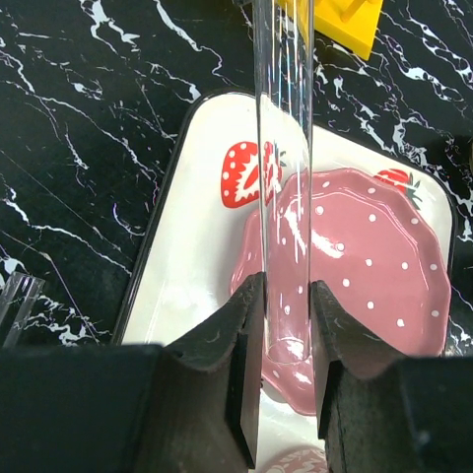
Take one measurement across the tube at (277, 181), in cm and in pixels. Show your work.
True size ≈ 1.7 cm
Edges: (260, 181), (310, 181)
Size in pixels = 310 - 260 = 50 px
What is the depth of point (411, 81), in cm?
40.5
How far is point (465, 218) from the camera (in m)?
0.402
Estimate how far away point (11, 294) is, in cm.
23.4
